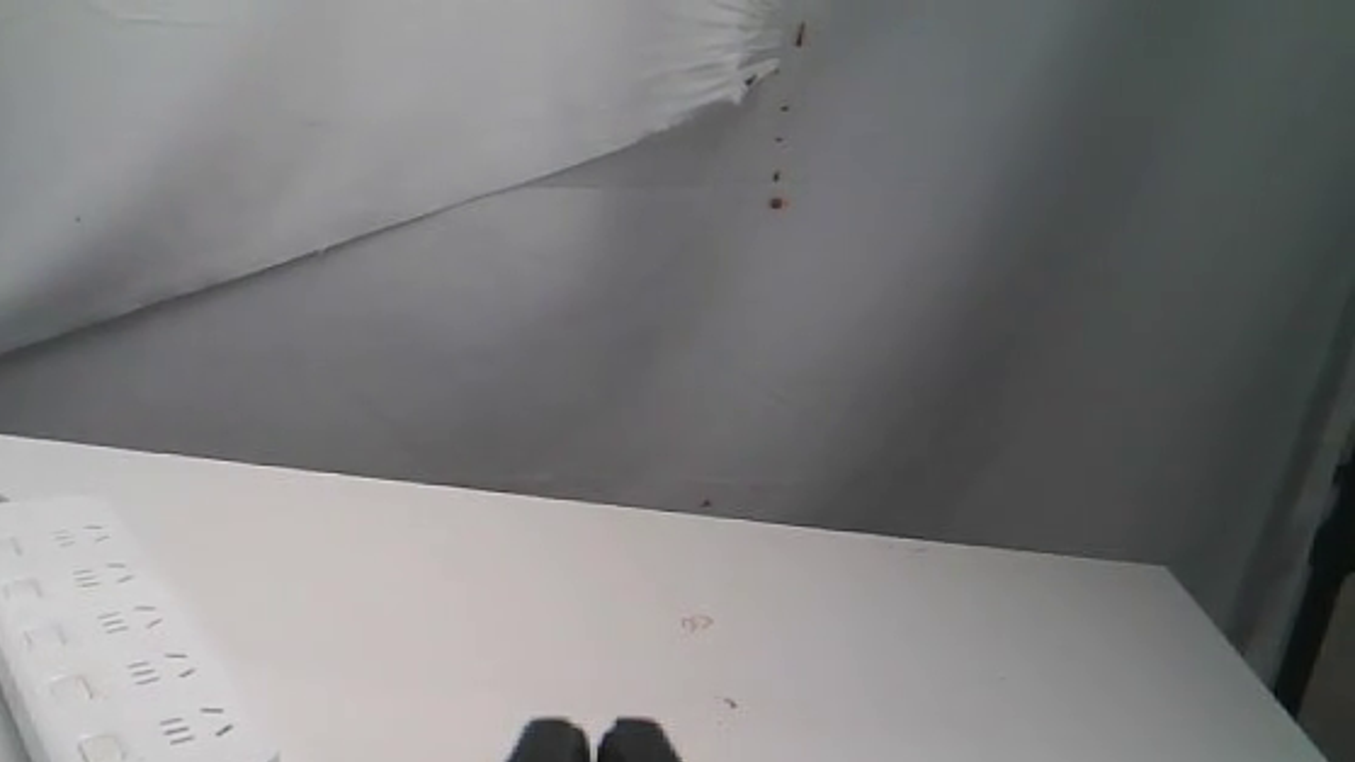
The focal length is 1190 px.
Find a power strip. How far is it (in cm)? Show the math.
Pixel: (105, 668)
Opposite edges: (15, 720), (205, 640)
Span in pixels = sqrt((205 - 15)^2 + (720 - 640)^2) = 206 px
Actual span: about 7.5 cm
Distance = focal length * actual span / span in pixels = 1190 * 7.5 / 206 = 43.3 cm
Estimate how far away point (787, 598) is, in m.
0.637
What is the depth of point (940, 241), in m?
0.925
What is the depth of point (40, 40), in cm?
85.2
